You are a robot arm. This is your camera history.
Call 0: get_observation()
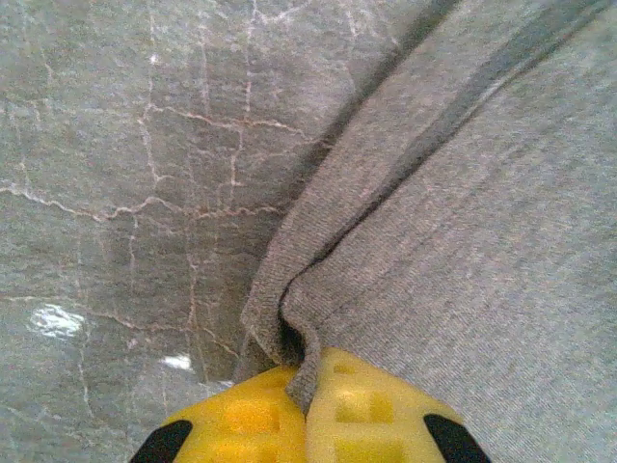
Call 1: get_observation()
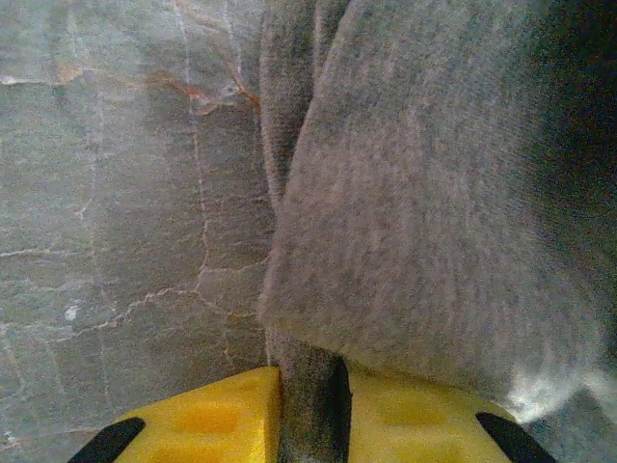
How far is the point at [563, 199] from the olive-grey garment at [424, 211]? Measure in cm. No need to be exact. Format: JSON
{"value_cm": 4}

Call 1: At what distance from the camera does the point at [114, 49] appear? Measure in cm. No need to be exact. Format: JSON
{"value_cm": 7}

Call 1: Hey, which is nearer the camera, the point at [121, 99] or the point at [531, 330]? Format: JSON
{"value": "point at [121, 99]"}

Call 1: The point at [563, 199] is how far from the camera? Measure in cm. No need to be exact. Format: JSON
{"value_cm": 9}

